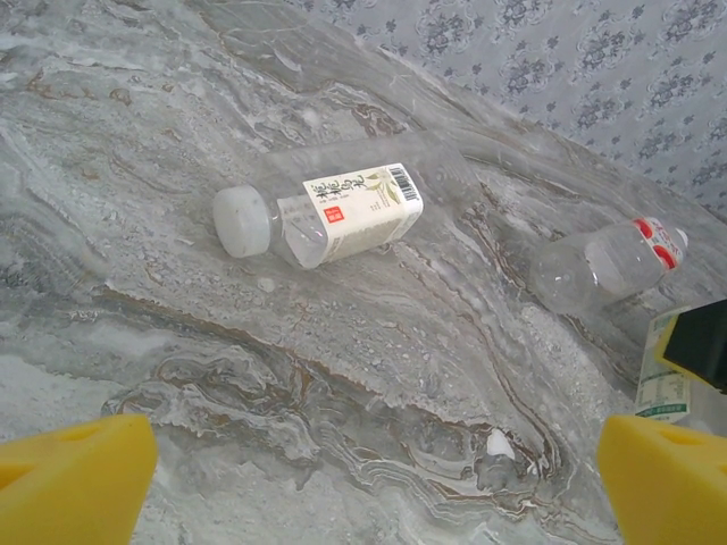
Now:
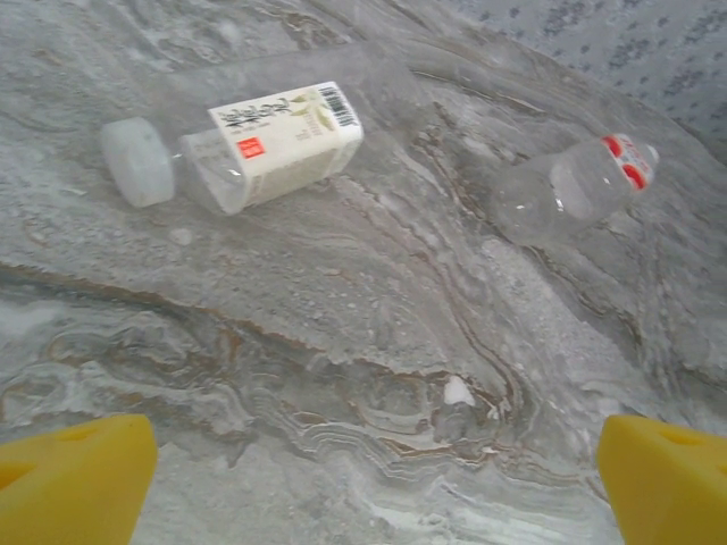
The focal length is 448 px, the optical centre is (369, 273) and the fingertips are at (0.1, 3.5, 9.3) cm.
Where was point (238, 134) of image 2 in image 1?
[324, 202]
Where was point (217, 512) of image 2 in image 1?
[286, 529]
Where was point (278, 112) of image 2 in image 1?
[356, 187]
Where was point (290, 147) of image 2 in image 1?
[364, 215]
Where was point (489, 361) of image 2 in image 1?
[528, 419]
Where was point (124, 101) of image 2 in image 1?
[227, 171]
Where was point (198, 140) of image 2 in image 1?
[285, 205]
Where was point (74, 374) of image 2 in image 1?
[177, 393]
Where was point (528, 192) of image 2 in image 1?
[565, 265]
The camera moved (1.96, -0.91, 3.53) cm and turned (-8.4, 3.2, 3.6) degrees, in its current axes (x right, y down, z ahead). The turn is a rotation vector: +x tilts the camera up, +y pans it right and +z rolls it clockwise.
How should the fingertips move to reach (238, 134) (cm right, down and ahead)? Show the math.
In image 1: (324, 202)
Lens distortion: small
Corrected for the turn = (324, 202) rotated by (8.4, -3.2, -3.6) degrees = (290, 136)
Disparity in x = 290 - 238 = 52 px
Pixels from centre = 290 - 369 = -79 px
Depth = (focal length * move right - pixels from centre * move ahead) / disparity = (448 * 1.96 - (-79) * 3.53) / 52 = (878.08 - (-278.87)) / 52 = 1156.95 / 52 = 22.2 cm
Right of the camera = (x - centre x) * depth / focal length = (238 - 369) * 22.2 / 448 = -6.5 cm
Down from the camera = (y - centre y) * depth / focal length = (134 - 273) * 22.2 / 448 = -6.9 cm
Offset = (right, down, depth) - fingertips = (-6.5, -6.9, 22.2) - (0.1, 3.5, 9.3) = (-6.6, -10.4, 12.9) cm
Between the fingers? no
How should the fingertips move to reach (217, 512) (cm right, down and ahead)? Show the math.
In image 1: (286, 529)
Lens distortion: small
Corrected for the turn = (286, 529) rotated by (8.4, -3.2, -3.6) degrees = (280, 455)
Disparity in x = 280 - 217 = 63 px
Pixels from centre = 280 - 369 = -89 px
Depth = (focal length * move right - pixels from centre * move ahead) / disparity = (448 * 1.96 - (-89) * 3.53) / 63 = (878.08 - (-314.17)) / 63 = 1192.25 / 63 = 18.9 cm
Right of the camera: about -6.5 cm
Down from the camera: about 10.3 cm
Offset = (right, down, depth) - fingertips = (-6.5, 10.3, 18.9) - (0.1, 3.5, 9.3) = (-6.6, 6.8, 9.6) cm
Between the fingers? no
